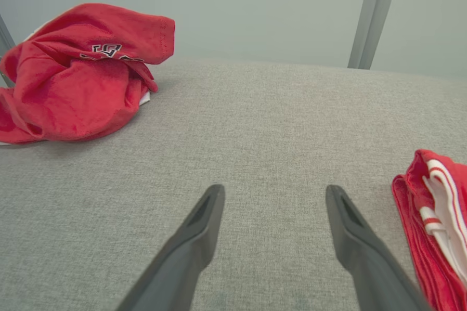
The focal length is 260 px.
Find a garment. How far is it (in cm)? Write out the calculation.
Pixel: (76, 69)
Endpoints: (37, 30), (111, 132)
Size in the image = sqrt((111 - 37)^2 + (132 - 30)^2) = 126 px
True size: about 10.6 cm
Depth = focal length * true size / size in the image = 260 * 10.6 / 126 = 21.9 cm
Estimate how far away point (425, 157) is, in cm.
16.2
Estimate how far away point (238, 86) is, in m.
0.315
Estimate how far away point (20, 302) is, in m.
0.139
